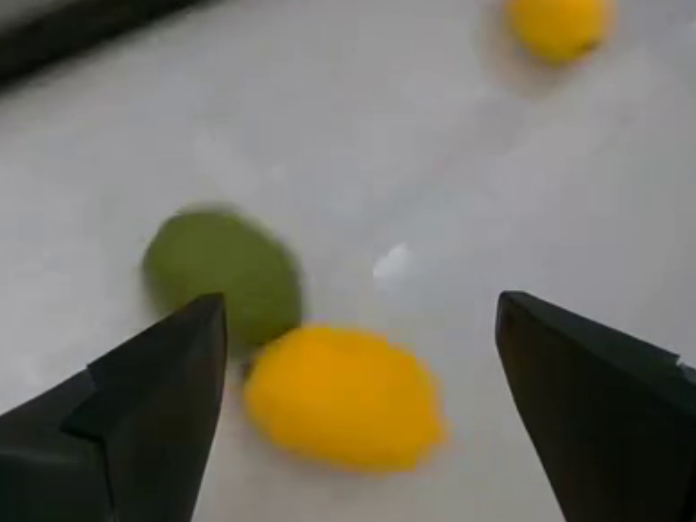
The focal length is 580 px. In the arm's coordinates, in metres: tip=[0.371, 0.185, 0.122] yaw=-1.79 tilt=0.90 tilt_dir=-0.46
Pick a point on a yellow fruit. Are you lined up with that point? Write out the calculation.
Yellow fruit: at (343, 395)
Where the gripper would land if it went straight down: (256, 424)
Offset right in the picture ≈ 0.024 m
Offset up in the picture ≈ 0.006 m
Picture right, in the arm's axes = (cos(yaw), sin(yaw)) = (cos(-1.79), sin(-1.79)) = (-0.217, -0.976)
Picture up, in the arm's axes = (-sin(yaw), cos(yaw)) = (0.976, -0.217)
Move = offset right * picture right + offset up * picture up = 0.024 * (-0.217, -0.976) + 0.006 * (0.976, -0.217) = (0.001, -0.025) m
Target = tip + move = (0.371, 0.185) + (0.001, -0.025) = (0.372, 0.160) m
Length of the move = sqrt(0.001^2 + (-0.025)^2) = 0.025 m
Lined up (within 0.02 m)? 0.025 >= 0.02, so no
